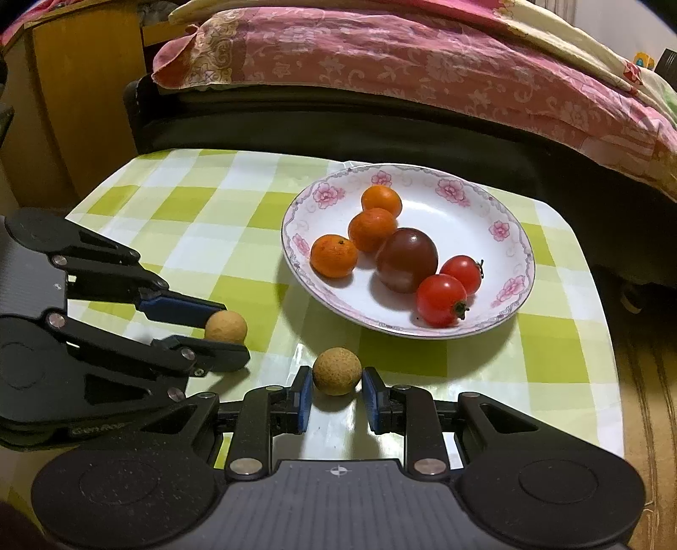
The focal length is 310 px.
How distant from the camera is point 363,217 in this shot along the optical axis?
211 mm

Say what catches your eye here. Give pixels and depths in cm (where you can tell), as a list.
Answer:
- white flowered plate (474, 198): 24.0 cm
- wooden cabinet (75, 96)

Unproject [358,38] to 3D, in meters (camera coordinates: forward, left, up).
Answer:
(0.242, -0.020, 0.272)

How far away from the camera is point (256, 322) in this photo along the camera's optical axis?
0.650 feet

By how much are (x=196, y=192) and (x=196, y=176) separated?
33 mm

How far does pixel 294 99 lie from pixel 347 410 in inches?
12.76

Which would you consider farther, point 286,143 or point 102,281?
point 286,143

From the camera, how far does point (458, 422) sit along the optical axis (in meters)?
0.08

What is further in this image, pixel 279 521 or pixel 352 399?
pixel 352 399

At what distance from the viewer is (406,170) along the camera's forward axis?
260 mm

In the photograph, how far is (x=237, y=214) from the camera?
265mm

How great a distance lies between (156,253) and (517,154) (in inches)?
15.04

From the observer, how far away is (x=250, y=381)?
0.17 m

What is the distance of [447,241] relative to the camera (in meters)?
0.23

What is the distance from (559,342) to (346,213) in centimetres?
19.4

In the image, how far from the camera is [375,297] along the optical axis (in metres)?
0.20

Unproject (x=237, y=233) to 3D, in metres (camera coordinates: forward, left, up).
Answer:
(0.250, 0.086, 0.055)

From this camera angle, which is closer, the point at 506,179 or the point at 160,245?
the point at 160,245
